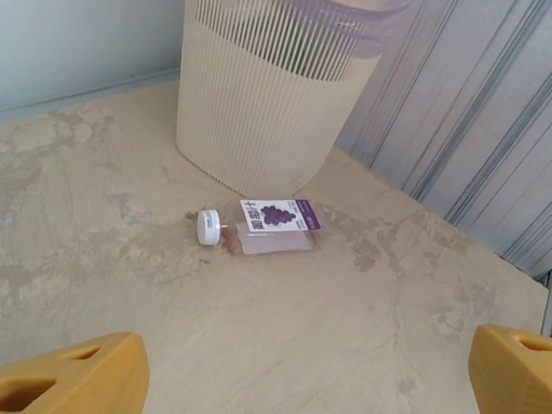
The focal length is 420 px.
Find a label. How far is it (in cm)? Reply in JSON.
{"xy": [287, 214], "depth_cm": 51.7}
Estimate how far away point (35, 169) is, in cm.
49.9
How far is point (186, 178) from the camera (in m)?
0.57
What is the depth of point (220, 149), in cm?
54.8
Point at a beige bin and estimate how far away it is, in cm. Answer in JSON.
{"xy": [273, 81], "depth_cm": 44.8}
